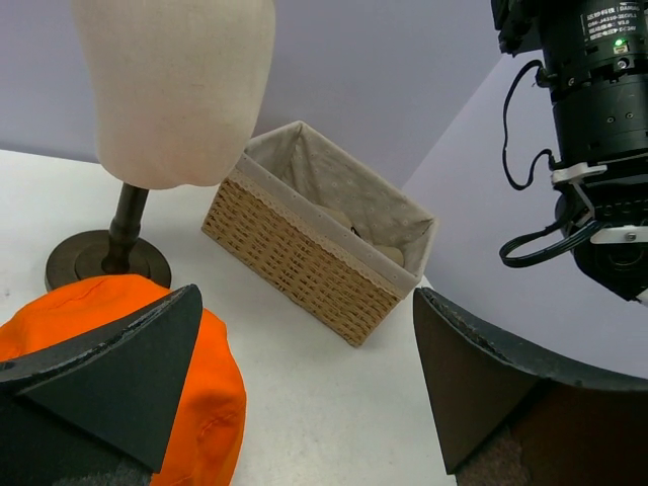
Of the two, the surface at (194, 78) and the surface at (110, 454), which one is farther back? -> surface at (194, 78)
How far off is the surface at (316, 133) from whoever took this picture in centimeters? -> 79.6
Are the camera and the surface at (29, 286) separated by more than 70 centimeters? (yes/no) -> No.
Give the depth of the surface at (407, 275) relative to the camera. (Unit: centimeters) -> 58.4
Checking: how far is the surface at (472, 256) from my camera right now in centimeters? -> 95.0
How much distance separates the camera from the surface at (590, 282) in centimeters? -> 74.9
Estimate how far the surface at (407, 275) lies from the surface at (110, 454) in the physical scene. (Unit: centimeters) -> 52.6
